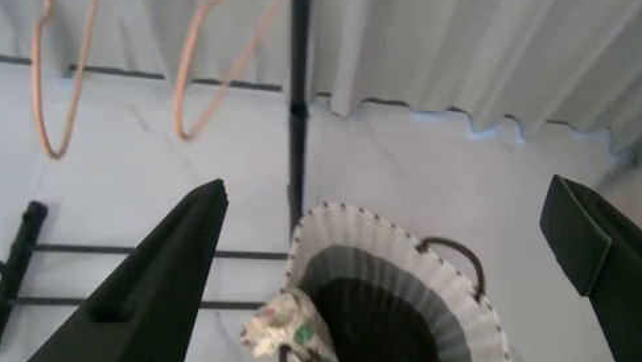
**Find the distance between the spot at (37, 266) and the camera. I need it in m. Leave out the unit.**
1.16

**Can you tell how far the spot at (621, 134) is from the camera? I need it in m. Leave out the unit.**
1.48

**Which is farther from the spot the photo was taken from, the spot at (24, 218) or the spot at (605, 160)?**
spot at (605, 160)

**Report the depth value at the spot at (484, 216). I need it in m. Leave out the unit.**
1.34

**Has the spot at (402, 151) got more than 2 metres of space between it and the camera?**
No.

